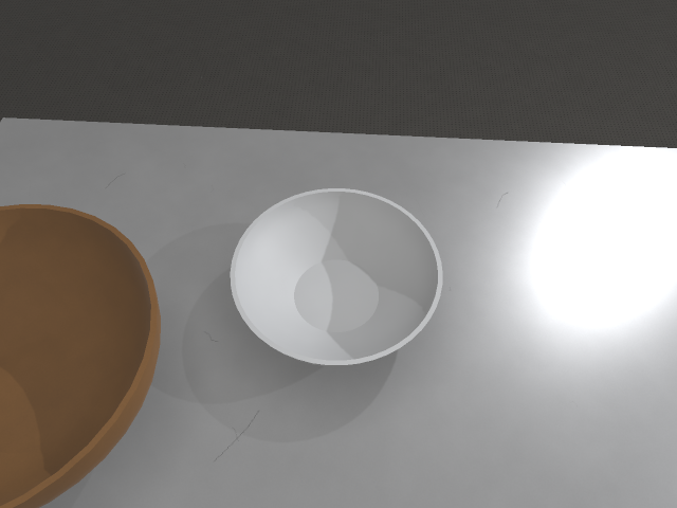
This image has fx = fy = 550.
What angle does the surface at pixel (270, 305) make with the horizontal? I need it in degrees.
approx. 36°
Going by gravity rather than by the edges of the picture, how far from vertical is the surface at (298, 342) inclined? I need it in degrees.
approx. 51°
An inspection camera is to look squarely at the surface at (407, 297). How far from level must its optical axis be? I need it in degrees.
approx. 52°
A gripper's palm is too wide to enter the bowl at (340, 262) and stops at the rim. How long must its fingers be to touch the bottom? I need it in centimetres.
approx. 3.2 cm
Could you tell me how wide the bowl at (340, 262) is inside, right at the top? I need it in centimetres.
approx. 12.3 cm
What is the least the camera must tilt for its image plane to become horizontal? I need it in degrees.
approx. 36°
